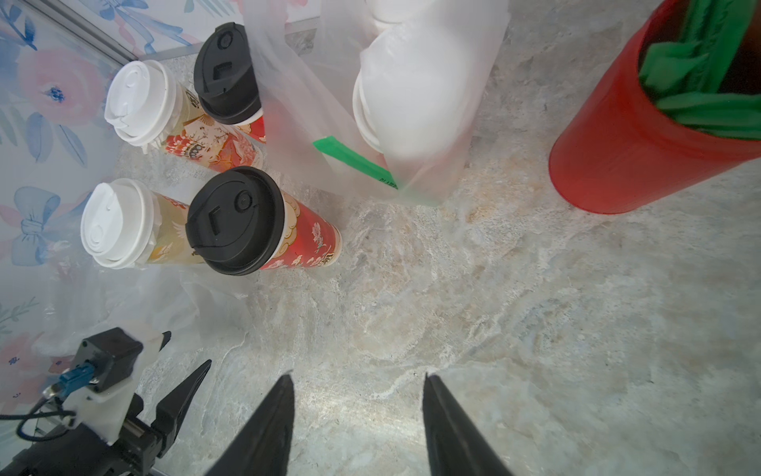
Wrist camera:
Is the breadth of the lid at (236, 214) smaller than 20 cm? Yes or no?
yes

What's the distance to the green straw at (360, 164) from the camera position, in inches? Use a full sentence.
In this image, the depth of the green straw at (360, 164) is roughly 7 in.

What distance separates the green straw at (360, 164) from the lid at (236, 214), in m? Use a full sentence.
Measured in 3D, the distance from the green straw at (360, 164) to the lid at (236, 214) is 0.11 m.

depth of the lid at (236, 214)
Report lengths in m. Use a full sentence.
The z-distance from the camera to the lid at (236, 214) is 0.22 m.

